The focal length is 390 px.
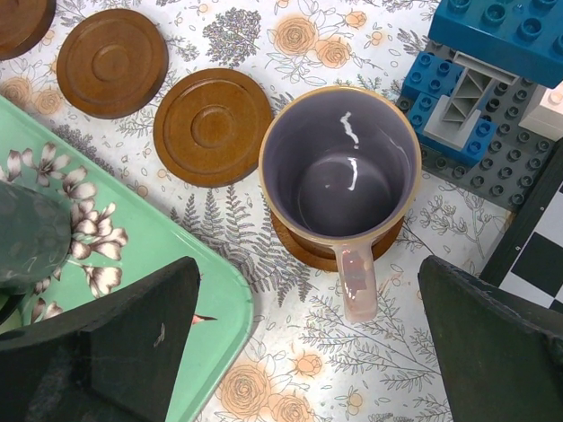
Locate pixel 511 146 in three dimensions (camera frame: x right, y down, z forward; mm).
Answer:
(184, -52, 297)

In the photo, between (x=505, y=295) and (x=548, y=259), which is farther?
(x=548, y=259)

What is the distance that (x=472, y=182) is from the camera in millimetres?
295

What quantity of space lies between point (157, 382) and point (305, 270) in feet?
0.710

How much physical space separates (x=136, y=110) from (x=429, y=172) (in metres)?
0.274

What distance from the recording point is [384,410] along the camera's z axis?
29.1 centimetres

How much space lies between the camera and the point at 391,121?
0.213 m

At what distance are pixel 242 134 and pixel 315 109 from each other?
0.132m

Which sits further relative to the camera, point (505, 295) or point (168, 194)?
point (168, 194)

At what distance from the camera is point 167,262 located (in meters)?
0.342

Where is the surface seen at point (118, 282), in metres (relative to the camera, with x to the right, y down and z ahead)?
(-0.140, 0.062, 0.347)

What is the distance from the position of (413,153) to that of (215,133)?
20.4 centimetres

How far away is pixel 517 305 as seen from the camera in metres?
0.089

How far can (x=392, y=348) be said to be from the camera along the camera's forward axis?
0.297 meters

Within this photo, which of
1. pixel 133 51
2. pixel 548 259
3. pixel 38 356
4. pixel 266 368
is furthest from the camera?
pixel 133 51

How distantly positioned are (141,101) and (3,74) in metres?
0.163

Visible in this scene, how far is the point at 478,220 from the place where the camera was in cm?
30.1

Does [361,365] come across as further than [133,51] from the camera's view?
No

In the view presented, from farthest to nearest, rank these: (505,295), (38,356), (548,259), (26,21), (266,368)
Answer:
(26,21), (266,368), (548,259), (505,295), (38,356)

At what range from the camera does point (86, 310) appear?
9.7 cm

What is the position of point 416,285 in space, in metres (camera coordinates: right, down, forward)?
(0.108, 0.060, 0.302)

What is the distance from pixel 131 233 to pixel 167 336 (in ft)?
0.831

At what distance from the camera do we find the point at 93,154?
0.380 metres
